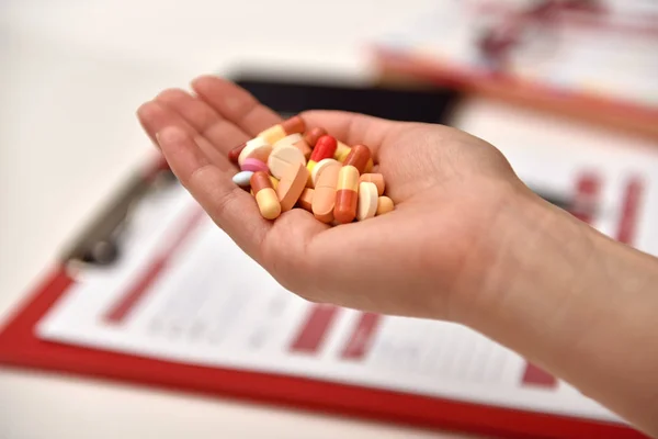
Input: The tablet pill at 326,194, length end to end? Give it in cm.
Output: 2.0 centimeters
